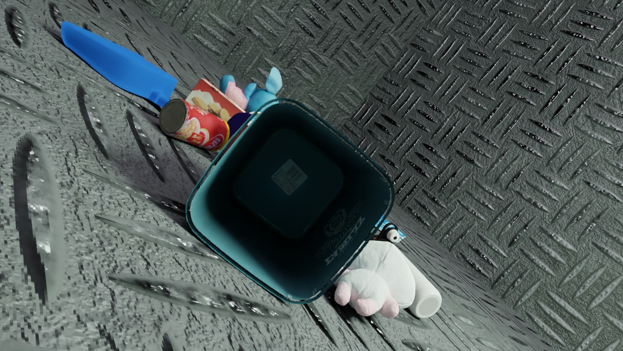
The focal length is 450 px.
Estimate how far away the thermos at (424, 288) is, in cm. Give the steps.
Edges: (382, 224), (435, 313)
Real span parallel to the image plane ≈ 22.5 cm
Span in pixels = √((435 - 382)² + (313 - 224)²) = 104 px
Distance = focal length × real span / span in pixels = 450 × 22.5 / 104 = 97.4 cm
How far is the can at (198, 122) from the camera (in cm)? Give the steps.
Edges: (160, 110), (226, 142)
Real span parallel to the image plane ≈ 13.2 cm
Span in pixels = √((226 - 160)² + (142 - 110)²) = 73 px
Distance = focal length × real span / span in pixels = 450 × 13.2 / 73 = 81.4 cm
